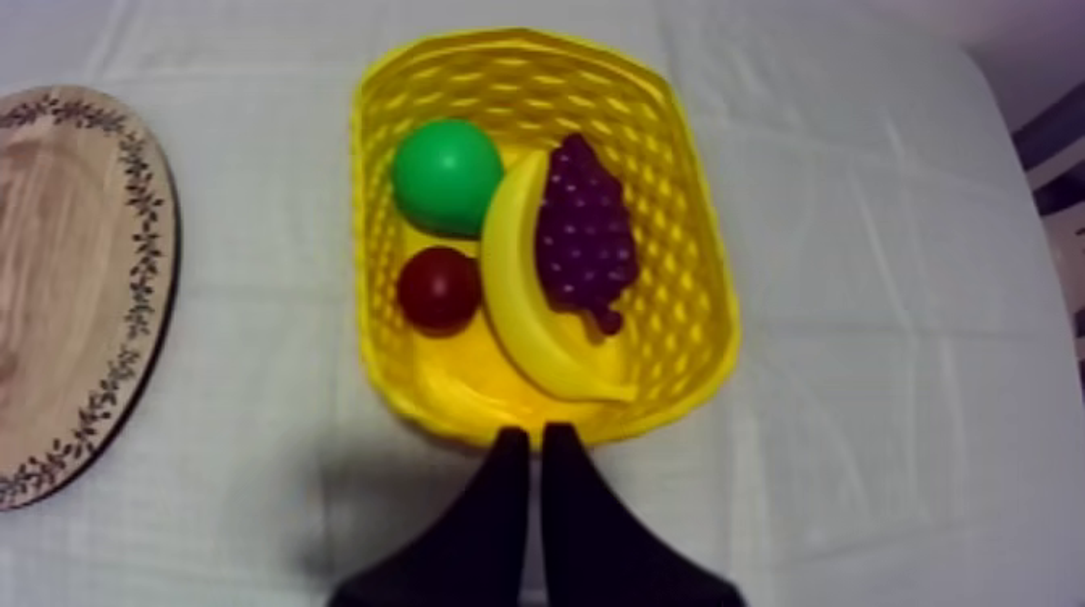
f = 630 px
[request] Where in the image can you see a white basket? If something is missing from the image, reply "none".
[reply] none
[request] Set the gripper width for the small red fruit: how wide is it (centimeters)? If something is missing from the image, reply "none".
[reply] 4.5 centimetres.
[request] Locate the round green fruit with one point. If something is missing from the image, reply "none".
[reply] (449, 176)
